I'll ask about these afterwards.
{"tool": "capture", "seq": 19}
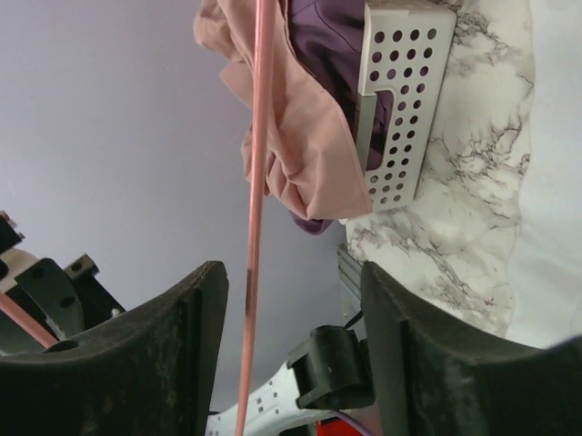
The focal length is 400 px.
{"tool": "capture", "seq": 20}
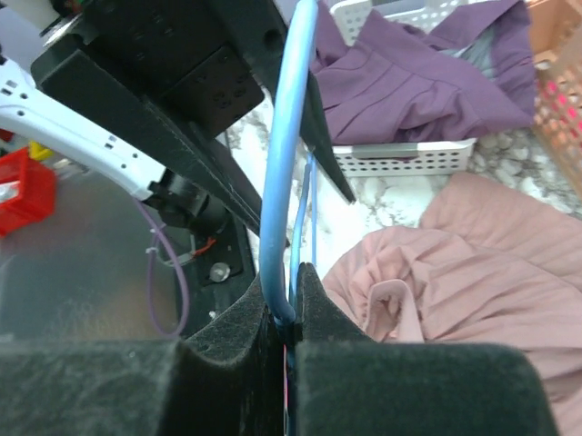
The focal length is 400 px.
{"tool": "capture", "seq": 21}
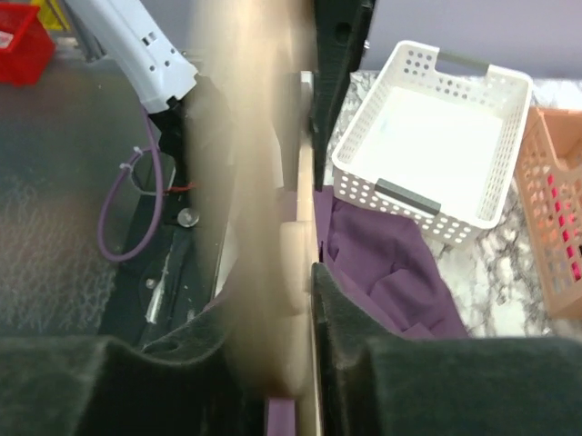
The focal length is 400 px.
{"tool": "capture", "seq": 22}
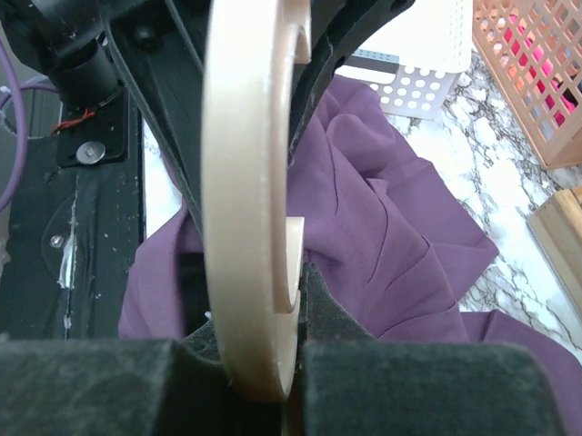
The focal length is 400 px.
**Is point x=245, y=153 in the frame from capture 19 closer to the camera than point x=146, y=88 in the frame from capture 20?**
No

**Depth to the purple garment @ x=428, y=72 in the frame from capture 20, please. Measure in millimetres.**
455

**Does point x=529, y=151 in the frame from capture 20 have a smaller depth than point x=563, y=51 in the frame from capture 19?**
No

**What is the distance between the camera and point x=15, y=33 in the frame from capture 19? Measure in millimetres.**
563

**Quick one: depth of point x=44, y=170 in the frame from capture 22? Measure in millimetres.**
419

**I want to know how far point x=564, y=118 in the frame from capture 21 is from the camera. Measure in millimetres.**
522

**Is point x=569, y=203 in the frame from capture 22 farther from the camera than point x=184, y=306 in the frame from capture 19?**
Yes

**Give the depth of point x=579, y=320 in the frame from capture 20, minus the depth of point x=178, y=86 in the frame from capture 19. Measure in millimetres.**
-288

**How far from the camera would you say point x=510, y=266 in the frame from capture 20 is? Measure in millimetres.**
397

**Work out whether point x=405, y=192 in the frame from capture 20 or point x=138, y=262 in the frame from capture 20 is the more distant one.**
point x=138, y=262 in the frame from capture 20

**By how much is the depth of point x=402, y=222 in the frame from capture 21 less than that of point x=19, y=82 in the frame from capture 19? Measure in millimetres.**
87

